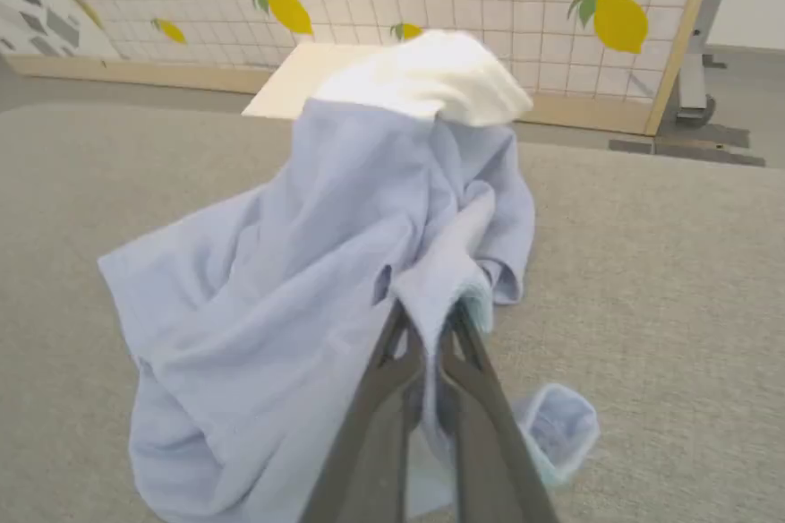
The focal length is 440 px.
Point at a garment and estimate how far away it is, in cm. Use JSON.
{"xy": [394, 209], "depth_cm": 18.9}
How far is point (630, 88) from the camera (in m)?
0.72
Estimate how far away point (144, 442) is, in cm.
20.6
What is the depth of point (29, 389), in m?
0.26
